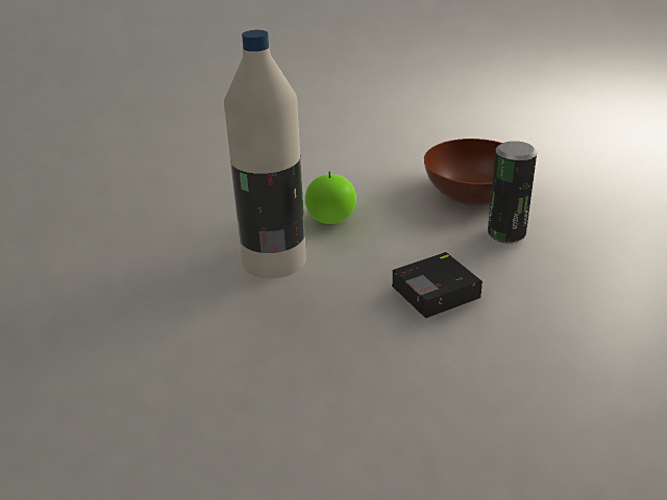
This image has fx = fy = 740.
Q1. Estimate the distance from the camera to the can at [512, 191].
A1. Estimated at 0.983 metres.

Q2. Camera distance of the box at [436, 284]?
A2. It's 0.908 metres away.

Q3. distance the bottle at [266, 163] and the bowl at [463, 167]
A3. They're about 0.422 metres apart.

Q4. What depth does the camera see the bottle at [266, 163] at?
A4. I'd say 0.884 metres.

